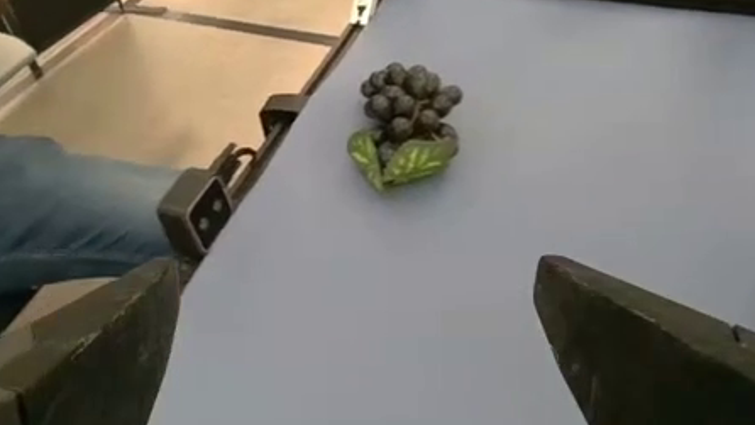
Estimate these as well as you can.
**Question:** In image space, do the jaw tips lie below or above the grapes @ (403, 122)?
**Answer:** below

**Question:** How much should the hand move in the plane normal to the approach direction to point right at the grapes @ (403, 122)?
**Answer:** 6.2cm to the right, 4.2cm down

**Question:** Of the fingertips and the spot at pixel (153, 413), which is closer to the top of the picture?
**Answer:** the fingertips

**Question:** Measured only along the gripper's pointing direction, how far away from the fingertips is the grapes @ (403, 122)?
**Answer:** approximately 29.1cm

